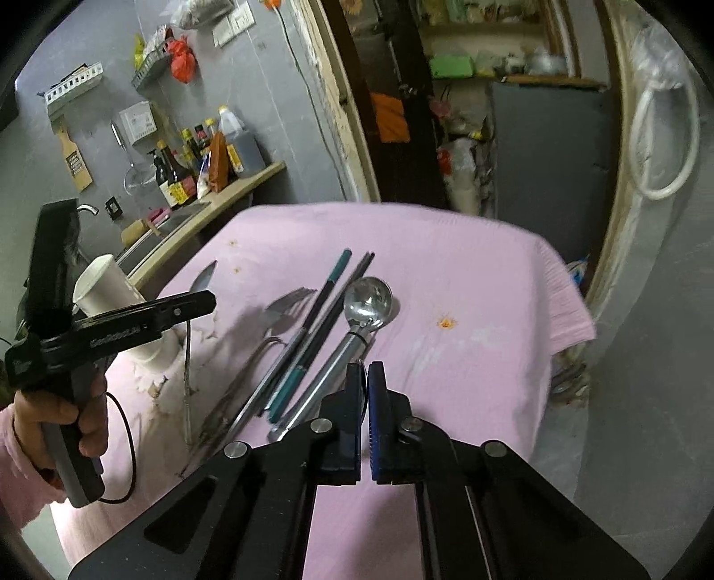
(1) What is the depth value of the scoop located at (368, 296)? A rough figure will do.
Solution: Approx. 21 cm.
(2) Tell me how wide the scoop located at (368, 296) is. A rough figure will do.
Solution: Approx. 4 cm.
